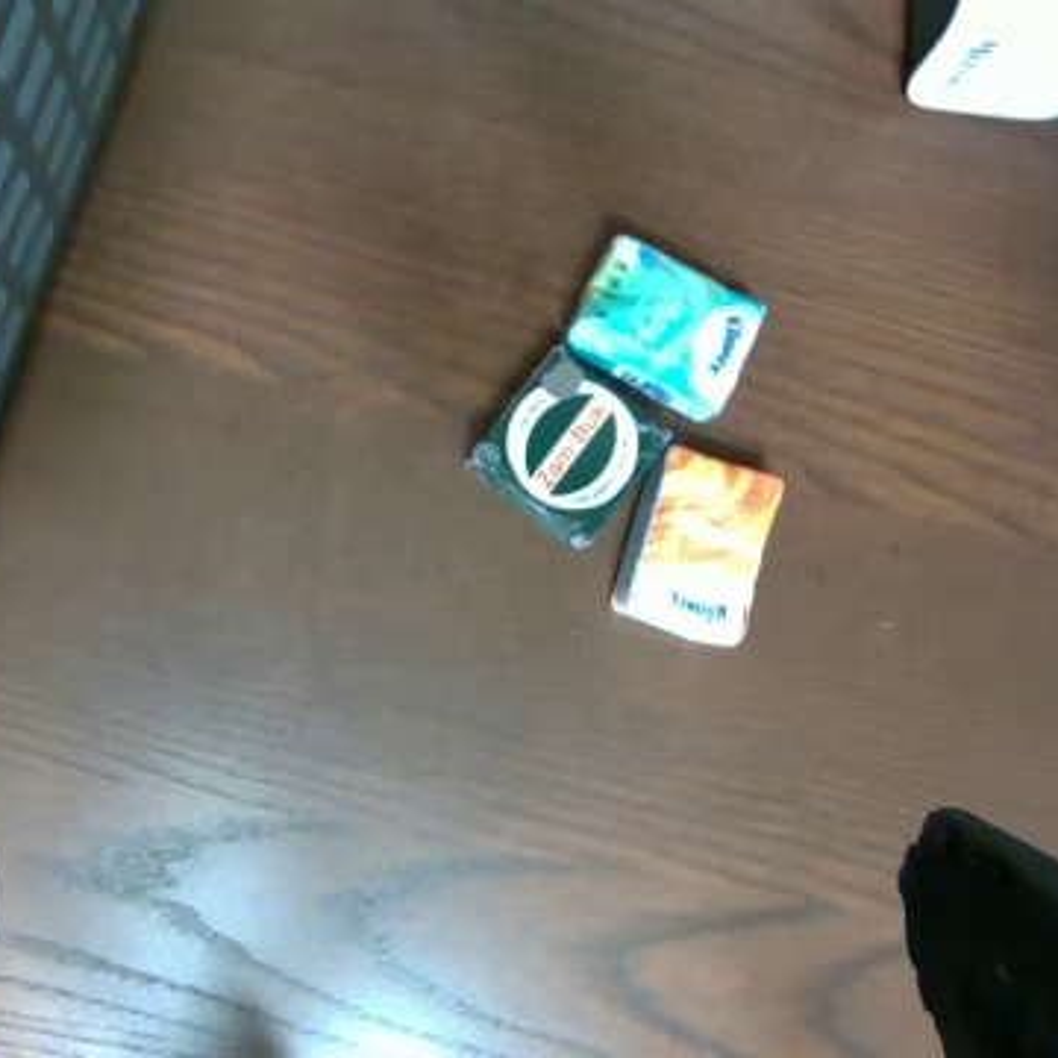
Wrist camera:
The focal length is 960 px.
**From the pale mint soft plastic packet at pixel (668, 327), how far is the green packet at pixel (562, 456)?**
7.0 cm

**Tell me how wide the pale mint soft plastic packet at pixel (668, 327) is.**
7.2 cm

**The green packet at pixel (562, 456) — how wide is it in reality?**
6.3 cm

